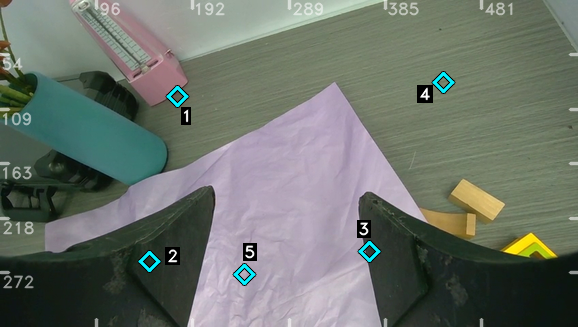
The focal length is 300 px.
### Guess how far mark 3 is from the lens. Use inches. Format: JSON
{"answer_in": 5.2}

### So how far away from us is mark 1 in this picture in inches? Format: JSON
{"answer_in": 23.2}

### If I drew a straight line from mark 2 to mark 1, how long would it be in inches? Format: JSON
{"answer_in": 22.2}

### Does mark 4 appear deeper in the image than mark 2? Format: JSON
{"answer": true}

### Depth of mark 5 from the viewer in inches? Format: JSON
{"answer_in": 15.7}

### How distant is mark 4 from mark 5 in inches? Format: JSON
{"answer_in": 15.6}

